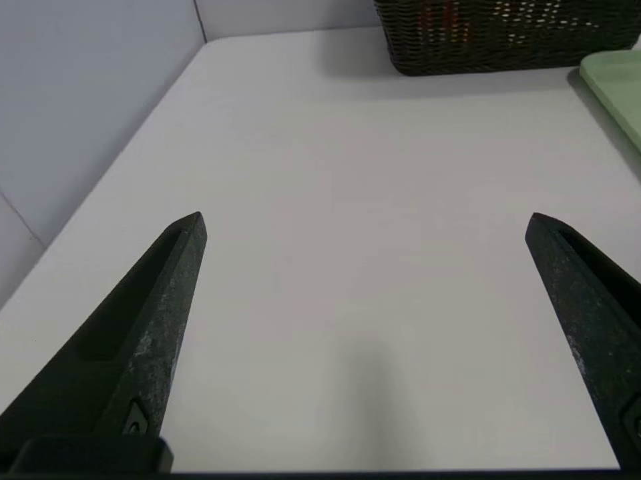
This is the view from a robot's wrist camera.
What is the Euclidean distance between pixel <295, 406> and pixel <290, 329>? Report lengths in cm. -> Around 4.5 cm, point to point.
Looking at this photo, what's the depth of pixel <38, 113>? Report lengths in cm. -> Estimated at 32.2 cm.
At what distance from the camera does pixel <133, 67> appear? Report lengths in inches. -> Looks like 17.2 in.
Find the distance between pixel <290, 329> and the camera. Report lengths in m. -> That's 0.241 m.
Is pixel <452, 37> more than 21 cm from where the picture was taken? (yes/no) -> yes
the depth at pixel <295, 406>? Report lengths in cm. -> The camera is 20.9 cm from pixel <295, 406>.
